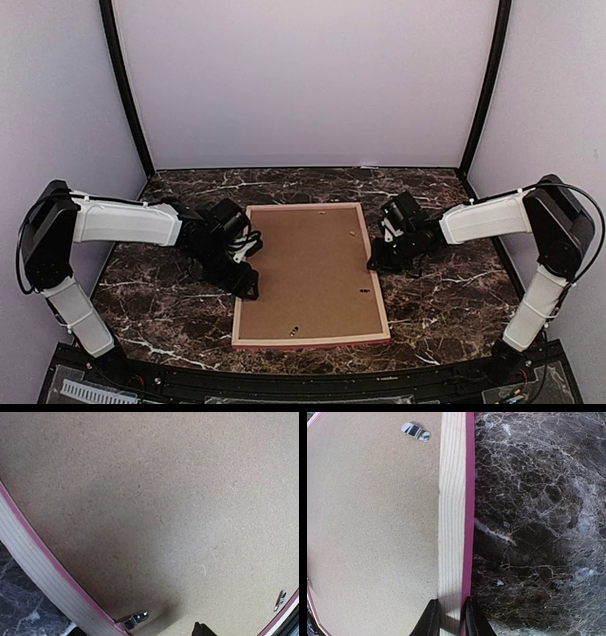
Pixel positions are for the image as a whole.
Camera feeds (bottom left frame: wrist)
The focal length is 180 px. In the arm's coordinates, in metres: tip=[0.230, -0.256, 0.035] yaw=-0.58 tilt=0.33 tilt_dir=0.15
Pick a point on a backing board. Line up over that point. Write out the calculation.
Backing board: at (183, 516)
Going straight down, the gripper lands at: (134, 621)
Gap right in the image ≈ 0.029 m
Gap up in the image ≈ 0.063 m
Image right, in the arm's axes = (cos(yaw), sin(yaw)) = (cos(-0.58), sin(-0.58)) = (0.836, -0.548)
Image up, in the arm's axes = (-sin(yaw), cos(yaw)) = (0.548, 0.836)
Move = gap right × image right + gap up × image up = 0.029 × (0.836, -0.548) + 0.063 × (0.548, 0.836) = (0.059, 0.037) m
New position = tip + move = (0.230, -0.256) + (0.059, 0.037) = (0.289, -0.219) m
Length of the move = √(0.059² + 0.037²) = 0.070 m
Already lined up (within 0.02 m)? 0.070 ≥ 0.02, so no
